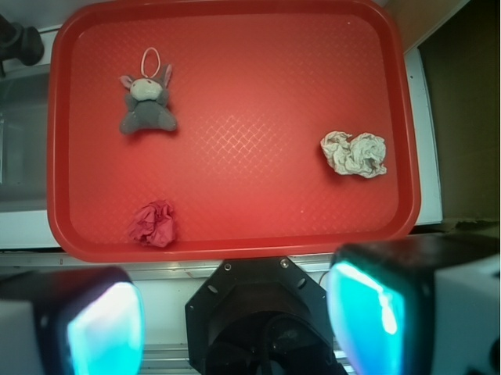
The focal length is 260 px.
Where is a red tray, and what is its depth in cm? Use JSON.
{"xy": [259, 47], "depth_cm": 29.8}
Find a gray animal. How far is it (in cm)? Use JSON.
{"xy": [146, 106], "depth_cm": 26.1}
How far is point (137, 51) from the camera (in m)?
0.297
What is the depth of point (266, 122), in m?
0.295
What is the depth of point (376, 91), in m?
0.300
